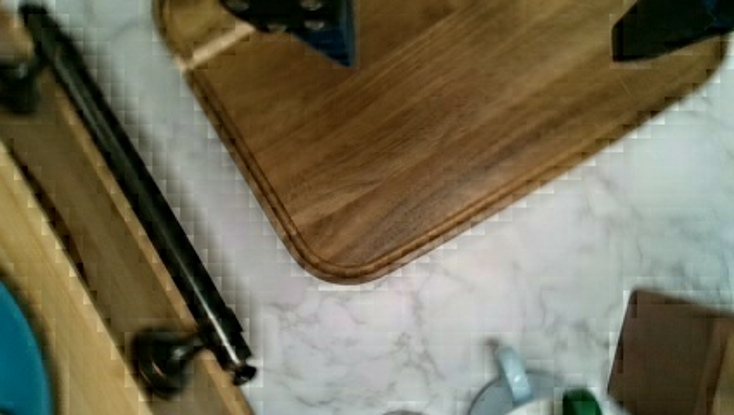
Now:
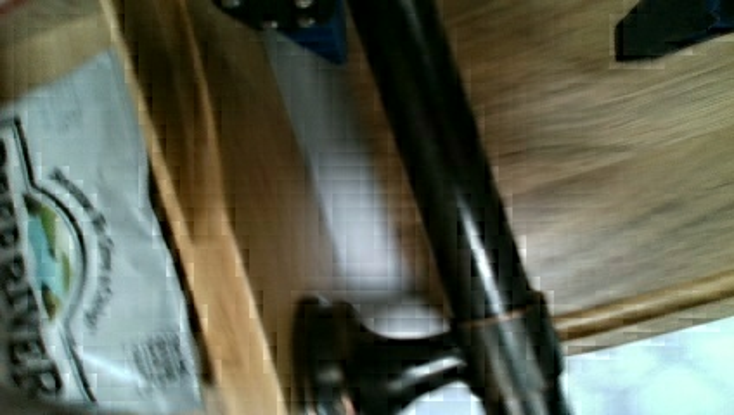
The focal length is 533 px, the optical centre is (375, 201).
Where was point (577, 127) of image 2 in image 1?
[355, 174]
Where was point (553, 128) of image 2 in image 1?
[345, 177]
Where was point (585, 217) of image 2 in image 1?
[369, 214]
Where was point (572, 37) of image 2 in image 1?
[343, 133]
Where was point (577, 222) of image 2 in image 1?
[365, 217]
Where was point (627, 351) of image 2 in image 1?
[409, 274]
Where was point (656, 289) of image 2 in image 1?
[407, 240]
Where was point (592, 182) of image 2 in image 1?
[368, 198]
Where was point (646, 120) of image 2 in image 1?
[385, 164]
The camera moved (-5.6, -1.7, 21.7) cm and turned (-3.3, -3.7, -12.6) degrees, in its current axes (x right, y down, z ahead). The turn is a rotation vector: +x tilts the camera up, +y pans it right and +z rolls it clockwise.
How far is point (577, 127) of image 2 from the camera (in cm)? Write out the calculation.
Same point in image 1: (355, 174)
Lens distortion: small
With the camera's turn undone = (355, 174) rotated by (3.3, 3.7, 12.6) degrees = (399, 143)
Disparity in x = 399 - 577 = -178 px
Pixels from centre = 399 - 375 = 24 px
Depth = (focal length * move right - pixels from centre * move ahead) / disparity = (533 * (-5.6) - 24 * 21.7) / (-178) = (-2984.8 - 520.8) / (-178) = -3505.6 / (-178) = 19.7 cm
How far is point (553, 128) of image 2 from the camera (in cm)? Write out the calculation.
Same point in image 1: (345, 177)
Lens distortion: small
With the camera's turn undone = (345, 177) rotated by (3.3, 3.7, 12.6) degrees = (388, 144)
Disparity in x = 388 - 553 = -165 px
Pixels from centre = 388 - 375 = 13 px
Depth = (focal length * move right - pixels from centre * move ahead) / disparity = (533 * (-5.6) - 13 * 21.7) / (-165) = (-2984.8 - 282.1) / (-165) = -3266.9 / (-165) = 19.8 cm
